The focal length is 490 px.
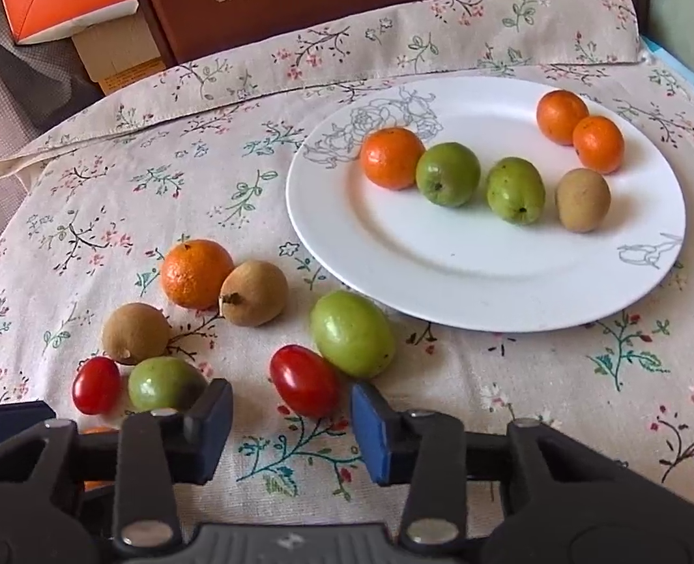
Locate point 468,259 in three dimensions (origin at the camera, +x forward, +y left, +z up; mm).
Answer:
(204, -53, 10)

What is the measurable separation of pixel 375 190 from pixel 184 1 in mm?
252

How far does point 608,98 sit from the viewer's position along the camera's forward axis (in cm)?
29.1

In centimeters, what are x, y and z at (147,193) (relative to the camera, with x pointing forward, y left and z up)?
(29.0, 12.7, 5.8)

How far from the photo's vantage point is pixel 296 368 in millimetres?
166

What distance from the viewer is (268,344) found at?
0.649ft

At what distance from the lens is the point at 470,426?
0.156 m

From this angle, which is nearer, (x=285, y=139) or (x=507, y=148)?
(x=507, y=148)

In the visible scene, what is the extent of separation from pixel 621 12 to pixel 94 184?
440 millimetres

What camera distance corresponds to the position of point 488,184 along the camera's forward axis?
21.0 cm

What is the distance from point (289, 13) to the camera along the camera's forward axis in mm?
350

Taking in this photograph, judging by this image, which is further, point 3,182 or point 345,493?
point 3,182

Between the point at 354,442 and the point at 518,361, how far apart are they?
0.067 m

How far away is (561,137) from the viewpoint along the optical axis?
240mm

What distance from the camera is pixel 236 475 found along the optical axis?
160 millimetres

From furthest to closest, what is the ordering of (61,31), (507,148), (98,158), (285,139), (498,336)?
(61,31), (98,158), (285,139), (507,148), (498,336)

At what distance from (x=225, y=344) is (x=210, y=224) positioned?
0.278 ft

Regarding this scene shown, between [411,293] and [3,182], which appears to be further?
[3,182]

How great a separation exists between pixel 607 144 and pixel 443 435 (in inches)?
7.60

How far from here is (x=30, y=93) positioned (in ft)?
1.491

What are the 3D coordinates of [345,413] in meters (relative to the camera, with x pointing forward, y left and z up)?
(0.169, 0.000, -0.047)

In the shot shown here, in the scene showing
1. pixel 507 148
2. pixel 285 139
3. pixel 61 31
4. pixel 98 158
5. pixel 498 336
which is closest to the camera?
pixel 498 336

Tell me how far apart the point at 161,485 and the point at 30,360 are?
204 millimetres
